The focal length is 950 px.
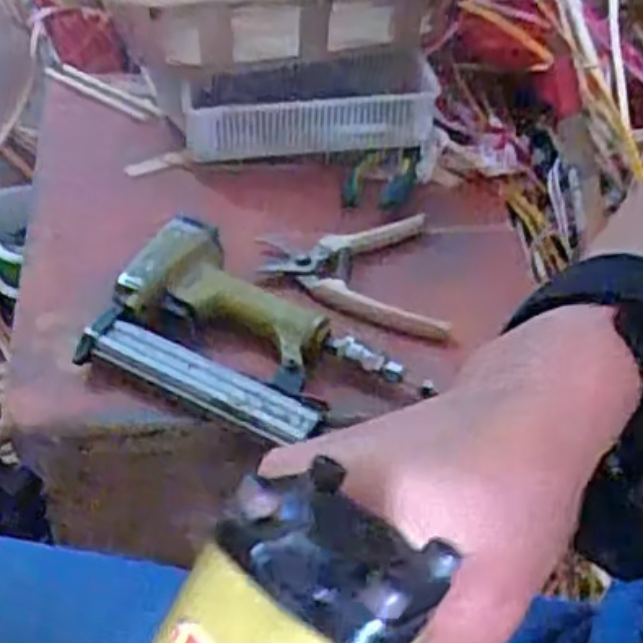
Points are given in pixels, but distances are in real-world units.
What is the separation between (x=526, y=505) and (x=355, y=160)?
2.449ft

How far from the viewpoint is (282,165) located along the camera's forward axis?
95.0cm

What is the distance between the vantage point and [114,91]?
3.473 feet

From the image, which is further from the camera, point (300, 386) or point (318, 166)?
point (318, 166)

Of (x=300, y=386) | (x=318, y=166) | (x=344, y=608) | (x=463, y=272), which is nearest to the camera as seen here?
(x=344, y=608)

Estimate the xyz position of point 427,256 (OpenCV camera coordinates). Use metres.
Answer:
(0.092, -0.055, 0.873)

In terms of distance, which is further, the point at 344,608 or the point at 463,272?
the point at 463,272

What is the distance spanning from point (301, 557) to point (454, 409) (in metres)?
0.099

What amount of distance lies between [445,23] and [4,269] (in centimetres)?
53.0

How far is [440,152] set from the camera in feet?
3.270

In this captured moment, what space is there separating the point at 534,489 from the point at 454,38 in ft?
2.734

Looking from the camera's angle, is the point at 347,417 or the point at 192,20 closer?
the point at 347,417

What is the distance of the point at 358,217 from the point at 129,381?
0.976 ft

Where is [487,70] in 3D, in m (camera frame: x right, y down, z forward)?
(0.162, -0.245, 1.006)

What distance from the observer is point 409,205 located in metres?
0.895

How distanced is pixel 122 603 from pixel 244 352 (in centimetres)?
31.5

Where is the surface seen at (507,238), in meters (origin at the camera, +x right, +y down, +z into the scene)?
(0.168, -0.073, 0.908)

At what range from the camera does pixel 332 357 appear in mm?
710

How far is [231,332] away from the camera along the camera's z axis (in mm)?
730

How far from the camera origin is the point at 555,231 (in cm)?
92.1

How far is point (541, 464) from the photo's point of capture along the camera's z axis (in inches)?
9.91

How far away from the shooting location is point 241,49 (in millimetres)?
1052

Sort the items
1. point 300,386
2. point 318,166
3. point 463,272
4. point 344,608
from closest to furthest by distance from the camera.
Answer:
point 344,608 < point 300,386 < point 463,272 < point 318,166
